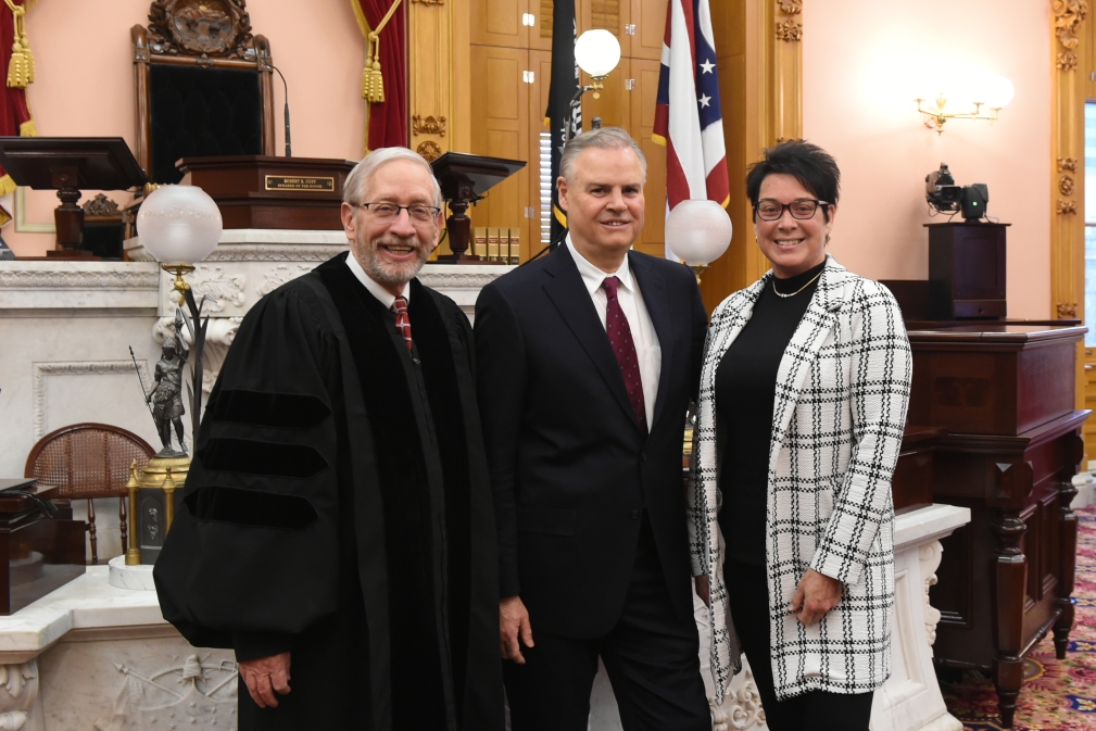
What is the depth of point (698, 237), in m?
3.412
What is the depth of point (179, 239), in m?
2.807
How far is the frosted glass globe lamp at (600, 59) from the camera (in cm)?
518.4
